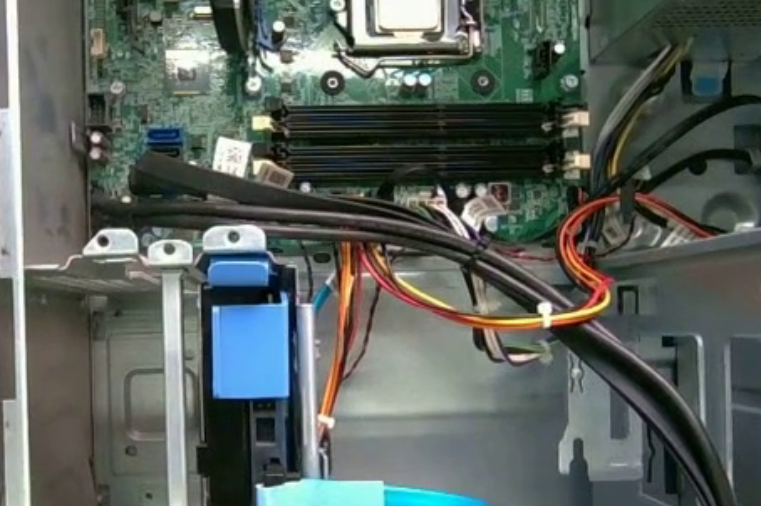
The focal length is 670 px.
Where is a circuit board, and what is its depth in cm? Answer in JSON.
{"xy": [139, 51], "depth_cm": 31.3}
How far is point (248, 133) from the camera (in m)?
0.324
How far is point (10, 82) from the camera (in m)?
0.172
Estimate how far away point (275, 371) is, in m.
0.184
